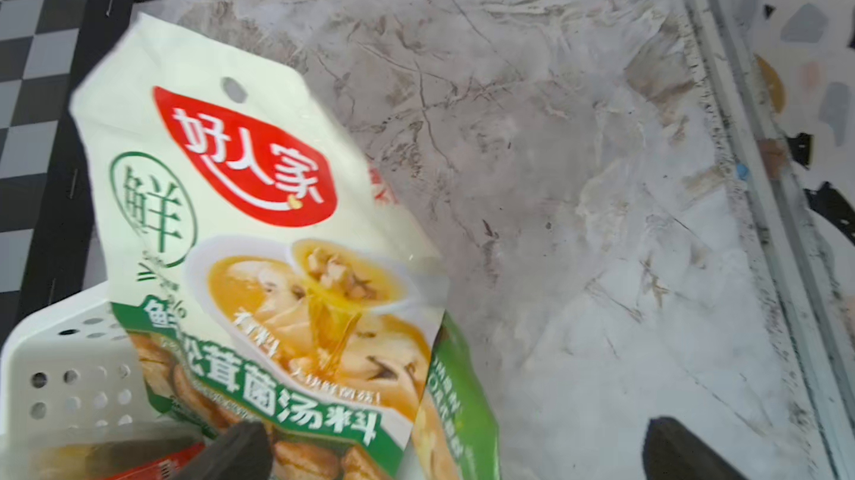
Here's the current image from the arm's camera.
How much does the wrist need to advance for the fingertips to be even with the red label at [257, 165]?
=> Approximately 76 mm.
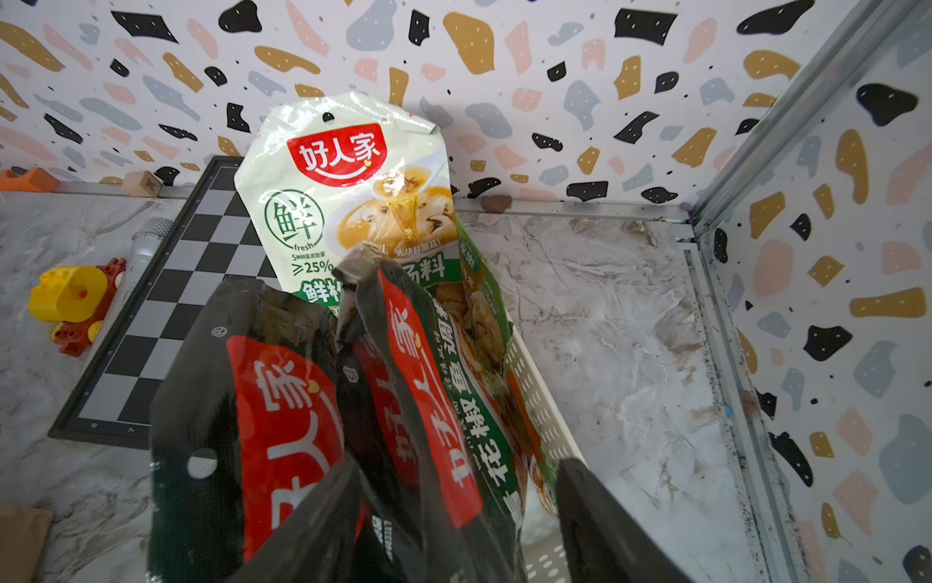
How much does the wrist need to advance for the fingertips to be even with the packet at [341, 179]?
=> Approximately 227 mm.
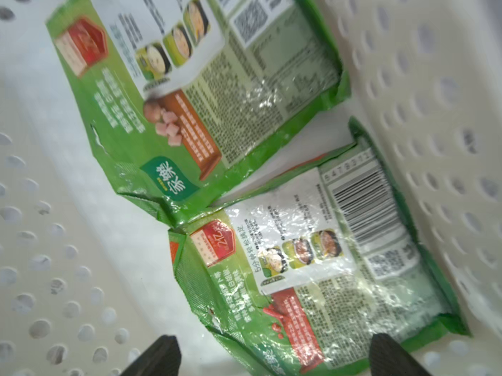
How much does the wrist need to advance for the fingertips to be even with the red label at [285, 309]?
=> Approximately 43 mm.
